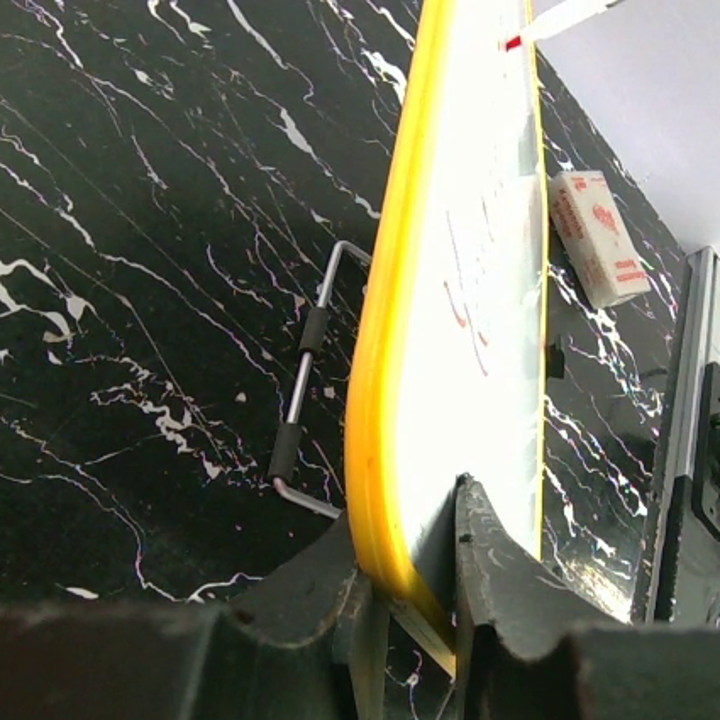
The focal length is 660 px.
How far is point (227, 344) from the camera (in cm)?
28.9
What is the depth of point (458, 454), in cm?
13.6
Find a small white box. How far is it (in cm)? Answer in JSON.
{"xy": [595, 239], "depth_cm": 53.2}
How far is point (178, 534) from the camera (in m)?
0.247
